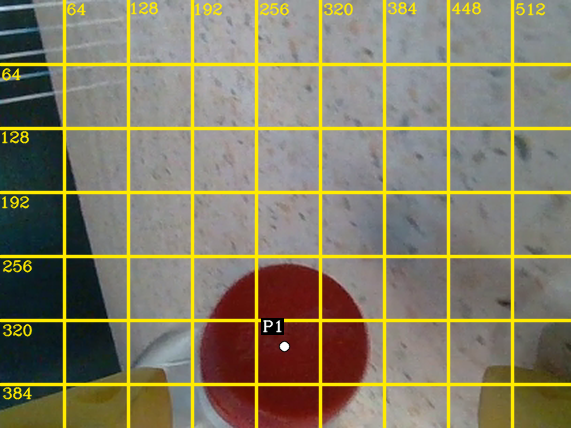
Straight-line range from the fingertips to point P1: 0.01 m.
